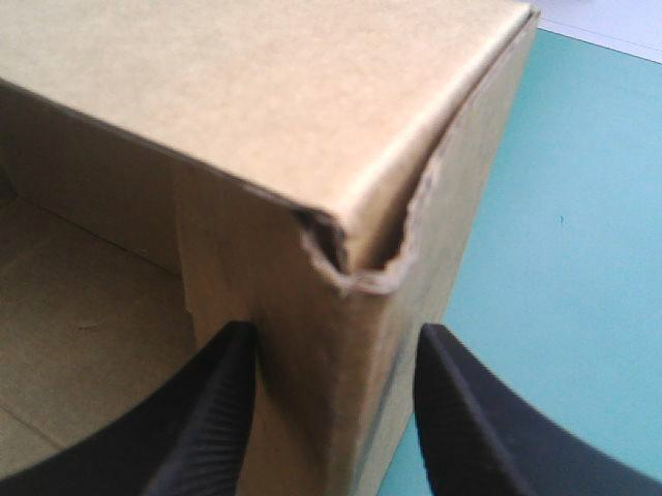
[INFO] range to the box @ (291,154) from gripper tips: 0.059 m.
